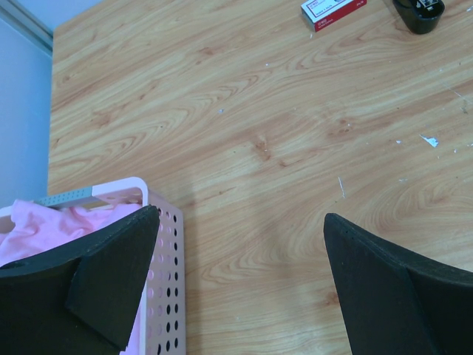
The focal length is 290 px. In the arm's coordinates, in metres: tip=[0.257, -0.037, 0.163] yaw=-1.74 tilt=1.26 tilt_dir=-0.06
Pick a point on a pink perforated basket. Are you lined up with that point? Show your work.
Pink perforated basket: pixel (158, 333)
Where the gripper would land if lowered straight down: (293, 253)
Offset right in the image ≈ -0.107 m
Offset up in the image ≈ -0.071 m
Image right, in the arm's axes = (cos(yaw), sin(yaw)) = (cos(-1.74), sin(-1.74)) = (-0.168, -0.986)
Image up, in the arm's axes = (-sin(yaw), cos(yaw)) = (0.986, -0.168)
Move = offset right × image right + offset up × image up = -0.107 × (-0.168, -0.986) + (-0.071) × (0.986, -0.168) = (-0.052, 0.117) m
Target = tip + move = (0.257, -0.037) + (-0.052, 0.117) = (0.205, 0.080) m
Length of the move = √((-0.052)² + 0.117²) = 0.128 m
Lined up (within 0.02 m)? 0.128 ≥ 0.02, so no
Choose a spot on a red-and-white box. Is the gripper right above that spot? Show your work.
Red-and-white box: pixel (321, 12)
Where the gripper would land if lowered straight down: (293, 253)
Offset right in the image ≈ 0.052 m
Offset up in the image ≈ 0.279 m
Image right, in the arm's axes = (cos(yaw), sin(yaw)) = (cos(-1.74), sin(-1.74)) = (-0.168, -0.986)
Image up, in the arm's axes = (-sin(yaw), cos(yaw)) = (0.986, -0.168)
Move = offset right × image right + offset up × image up = 0.052 × (-0.168, -0.986) + 0.279 × (0.986, -0.168) = (0.266, -0.098) m
Target = tip + move = (0.257, -0.037) + (0.266, -0.098) = (0.523, -0.135) m
Length of the move = √(0.266² + (-0.098)²) = 0.283 m
Lined up (within 0.02 m)? 0.283 ≥ 0.02, so no
